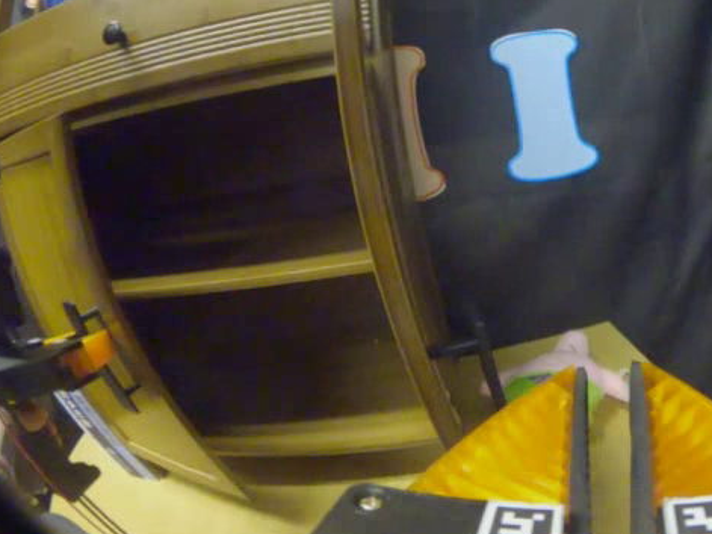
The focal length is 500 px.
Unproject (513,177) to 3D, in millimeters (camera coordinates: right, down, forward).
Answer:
(284, -184, 827)

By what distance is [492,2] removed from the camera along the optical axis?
730mm

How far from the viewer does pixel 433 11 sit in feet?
2.466

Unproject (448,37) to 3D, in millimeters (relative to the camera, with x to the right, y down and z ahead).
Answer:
(136, -457, 763)

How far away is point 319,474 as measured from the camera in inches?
26.93

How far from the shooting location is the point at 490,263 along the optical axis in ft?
2.905

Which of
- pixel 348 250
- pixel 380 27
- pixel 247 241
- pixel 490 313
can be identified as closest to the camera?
pixel 380 27

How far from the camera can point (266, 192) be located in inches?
33.12

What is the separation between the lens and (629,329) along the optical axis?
3.001ft

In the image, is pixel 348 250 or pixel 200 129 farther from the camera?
pixel 200 129

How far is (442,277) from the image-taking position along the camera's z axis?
901mm

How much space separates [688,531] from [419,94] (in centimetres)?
84.2

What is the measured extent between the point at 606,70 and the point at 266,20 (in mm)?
661

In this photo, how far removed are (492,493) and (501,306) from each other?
86.3 cm

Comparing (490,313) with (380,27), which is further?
(490,313)

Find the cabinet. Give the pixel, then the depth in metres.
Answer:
(203, 21), 0.422 metres

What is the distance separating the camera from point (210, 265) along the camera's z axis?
0.621 meters

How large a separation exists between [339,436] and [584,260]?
60.1 cm
